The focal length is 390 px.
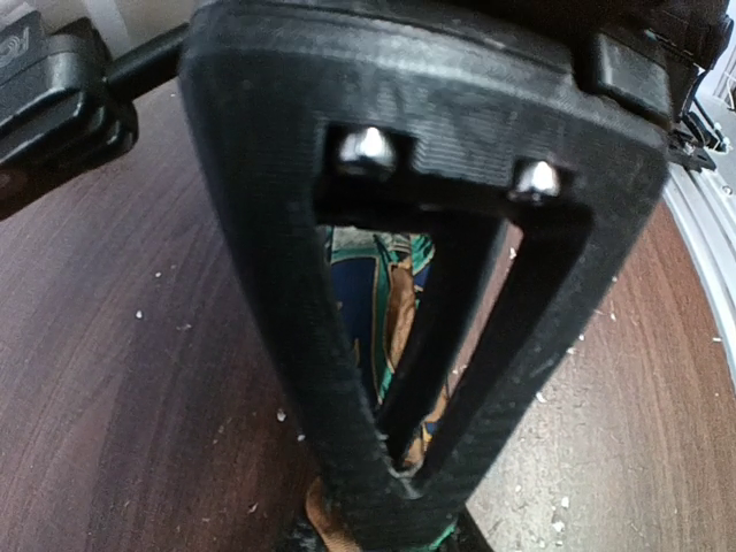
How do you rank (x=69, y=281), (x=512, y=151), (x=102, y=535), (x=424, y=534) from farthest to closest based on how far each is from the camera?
(x=69, y=281) → (x=102, y=535) → (x=424, y=534) → (x=512, y=151)

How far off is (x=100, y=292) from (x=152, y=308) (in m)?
0.03

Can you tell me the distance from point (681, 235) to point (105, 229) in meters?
0.34

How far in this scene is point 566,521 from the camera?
0.10 meters

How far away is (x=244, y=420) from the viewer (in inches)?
4.74

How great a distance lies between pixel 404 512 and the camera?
0.201 ft

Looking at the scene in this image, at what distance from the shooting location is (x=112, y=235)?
0.562 ft

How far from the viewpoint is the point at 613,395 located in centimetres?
12.8

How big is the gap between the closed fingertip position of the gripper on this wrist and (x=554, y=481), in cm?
6.2

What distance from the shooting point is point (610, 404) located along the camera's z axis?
12.6 cm

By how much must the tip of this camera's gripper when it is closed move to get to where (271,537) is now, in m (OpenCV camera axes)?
(-0.033, 0.023, 0.005)

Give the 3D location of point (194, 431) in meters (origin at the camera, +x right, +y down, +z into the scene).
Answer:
(-0.062, 0.049, 0.116)

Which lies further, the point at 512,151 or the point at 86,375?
the point at 86,375

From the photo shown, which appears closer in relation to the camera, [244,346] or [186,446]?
[186,446]

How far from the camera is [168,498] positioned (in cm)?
10.1

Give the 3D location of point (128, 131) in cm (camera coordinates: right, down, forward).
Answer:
(-4.9, -3.1, 6.2)

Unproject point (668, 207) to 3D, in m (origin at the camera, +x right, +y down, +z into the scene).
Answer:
(0.194, -0.053, 0.204)

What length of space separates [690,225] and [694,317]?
8.3cm

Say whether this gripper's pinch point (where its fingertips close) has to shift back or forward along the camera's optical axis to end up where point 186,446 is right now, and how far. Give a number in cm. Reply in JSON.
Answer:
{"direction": "forward", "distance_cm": 2.0}

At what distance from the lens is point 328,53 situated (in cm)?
3.4

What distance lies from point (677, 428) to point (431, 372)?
0.408 feet

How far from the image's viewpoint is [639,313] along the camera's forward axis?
0.498 feet

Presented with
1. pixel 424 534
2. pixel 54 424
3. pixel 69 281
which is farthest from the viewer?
pixel 69 281

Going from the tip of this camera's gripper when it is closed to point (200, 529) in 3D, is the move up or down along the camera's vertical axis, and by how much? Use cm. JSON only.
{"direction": "down", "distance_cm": 2.3}

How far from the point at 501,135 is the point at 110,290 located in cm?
17.8

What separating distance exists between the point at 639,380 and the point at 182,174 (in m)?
0.26

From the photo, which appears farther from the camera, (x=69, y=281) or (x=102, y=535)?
(x=69, y=281)
